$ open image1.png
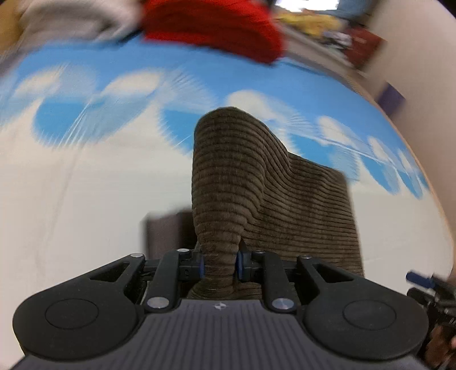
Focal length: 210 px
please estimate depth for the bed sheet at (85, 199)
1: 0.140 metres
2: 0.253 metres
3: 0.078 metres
2
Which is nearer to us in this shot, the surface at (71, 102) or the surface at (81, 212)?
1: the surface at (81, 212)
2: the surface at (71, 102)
1
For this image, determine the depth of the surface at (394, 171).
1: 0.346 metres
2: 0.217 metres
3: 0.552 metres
3
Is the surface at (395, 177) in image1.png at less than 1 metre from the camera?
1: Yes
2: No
1
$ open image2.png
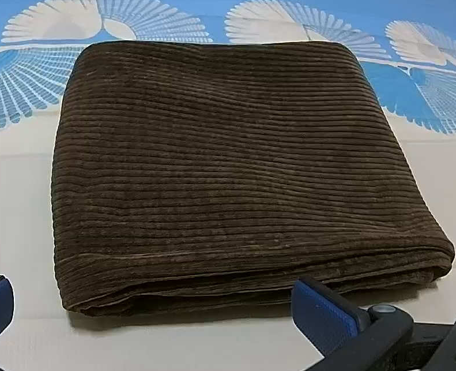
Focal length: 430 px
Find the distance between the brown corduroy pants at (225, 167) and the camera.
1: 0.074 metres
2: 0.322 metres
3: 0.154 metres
3
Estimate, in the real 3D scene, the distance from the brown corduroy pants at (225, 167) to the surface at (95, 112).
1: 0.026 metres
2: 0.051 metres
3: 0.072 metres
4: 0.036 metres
2
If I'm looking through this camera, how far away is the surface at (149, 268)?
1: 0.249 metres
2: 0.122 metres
2
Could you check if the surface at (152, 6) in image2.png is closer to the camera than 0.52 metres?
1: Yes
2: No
1
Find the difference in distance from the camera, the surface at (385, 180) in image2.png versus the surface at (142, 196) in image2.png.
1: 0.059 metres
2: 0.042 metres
2
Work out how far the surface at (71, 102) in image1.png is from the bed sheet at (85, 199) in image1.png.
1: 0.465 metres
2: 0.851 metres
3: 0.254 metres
3
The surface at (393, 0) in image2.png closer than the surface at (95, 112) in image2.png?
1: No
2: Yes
1
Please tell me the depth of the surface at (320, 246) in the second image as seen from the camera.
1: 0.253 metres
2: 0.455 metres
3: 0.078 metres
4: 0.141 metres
4
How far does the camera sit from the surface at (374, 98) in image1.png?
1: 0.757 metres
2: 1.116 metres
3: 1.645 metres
2
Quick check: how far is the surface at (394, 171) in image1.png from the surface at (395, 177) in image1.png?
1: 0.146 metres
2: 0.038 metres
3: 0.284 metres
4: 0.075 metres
2
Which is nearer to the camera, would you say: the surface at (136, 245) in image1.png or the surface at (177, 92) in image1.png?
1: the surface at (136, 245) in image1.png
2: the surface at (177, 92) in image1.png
1
